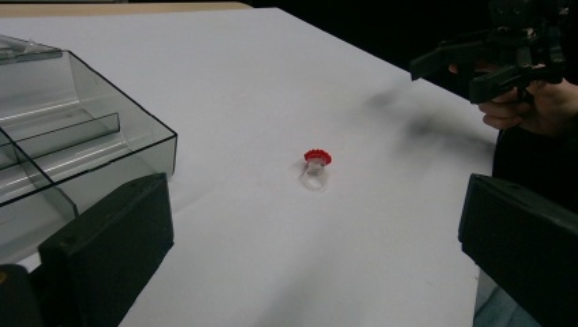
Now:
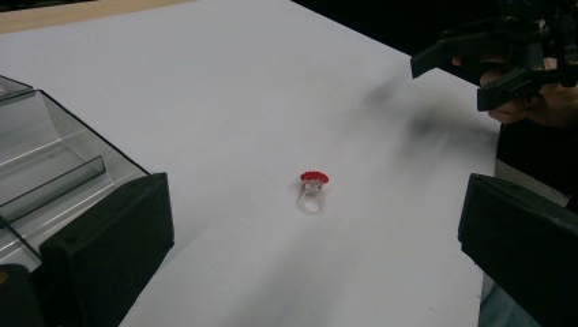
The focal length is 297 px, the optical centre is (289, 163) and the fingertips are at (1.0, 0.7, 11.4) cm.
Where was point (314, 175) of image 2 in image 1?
[317, 154]
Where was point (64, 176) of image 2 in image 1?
[79, 126]
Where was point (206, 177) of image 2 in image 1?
[213, 148]
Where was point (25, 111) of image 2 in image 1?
[49, 73]
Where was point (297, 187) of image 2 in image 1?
[301, 166]
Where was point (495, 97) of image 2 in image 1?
[487, 89]
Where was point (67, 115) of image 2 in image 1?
[91, 72]
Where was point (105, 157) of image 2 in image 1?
[122, 115]
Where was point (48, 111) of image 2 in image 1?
[72, 73]
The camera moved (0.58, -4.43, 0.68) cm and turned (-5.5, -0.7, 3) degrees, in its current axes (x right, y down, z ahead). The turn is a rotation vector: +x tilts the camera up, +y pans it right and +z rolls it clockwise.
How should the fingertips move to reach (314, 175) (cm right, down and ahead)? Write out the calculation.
Same point in image 1: (317, 154)
Lens distortion: small
With the camera's turn undone = (317, 154) rotated by (5.5, 0.7, -3) degrees = (320, 124)
Parallax in y = 124 - 175 = -51 px
Pixels from centre = 124 - 163 = -39 px
Depth = (focal length · move down - pixels from centre · move ahead) / parallax = (297 · (-4.43) - (-39) · 0.68) / (-51) = (-1315.71 - (-26.52)) / (-51) = -1289.19 / (-51) = 25.3 cm
Right of the camera = (x - centre x) · depth / focal length = (314 - 289) · 25.3 / 297 = 2.1 cm
Down from the camera = (y - centre y) · depth / focal length = (175 - 163) · 25.3 / 297 = 1.0 cm
Offset = (right, down, depth) - fingertips = (2.1, 1.0, 25.3) - (1.0, 0.7, 11.4) = (1.1, 0.3, 13.9) cm
If I closed now, would that point be between the fingertips? no
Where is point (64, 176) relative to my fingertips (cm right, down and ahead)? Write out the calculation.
Same point in image 1: (79, 126)
Lens distortion: small
With the camera's turn undone = (79, 126) rotated by (5.5, 0.7, -3) degrees = (79, 108)
Parallax in y = 108 - 176 = -68 px
Pixels from centre = 108 - 163 = -55 px
Depth = (focal length · move down - pixels from centre · move ahead) / parallax = (297 · (-4.43) - (-55) · 0.68) / (-68) = (-1315.71 - (-37.4)) / (-68) = -1278.31 / (-68) = 18.8 cm
Right of the camera ≈ -14.4 cm
Down from the camera ≈ 0.8 cm
Offset = (right, down, depth) - fingertips = (-14.4, 0.8, 18.8) - (1.0, 0.7, 11.4) = (-15.4, 0.1, 7.4) cm
If I closed now, would that point be between the fingertips? no
